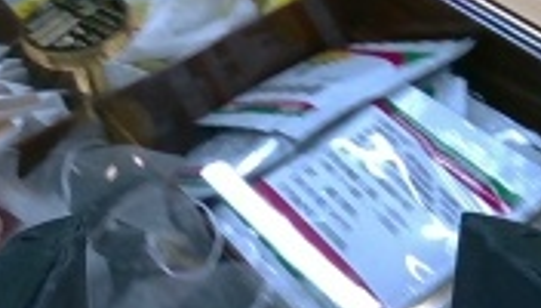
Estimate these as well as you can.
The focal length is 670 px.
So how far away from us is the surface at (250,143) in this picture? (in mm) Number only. 214
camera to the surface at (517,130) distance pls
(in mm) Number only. 233
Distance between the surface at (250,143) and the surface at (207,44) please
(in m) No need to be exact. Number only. 0.05
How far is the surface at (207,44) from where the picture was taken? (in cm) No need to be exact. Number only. 24
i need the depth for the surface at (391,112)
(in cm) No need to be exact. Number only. 22
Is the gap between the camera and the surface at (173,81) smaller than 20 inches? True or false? true
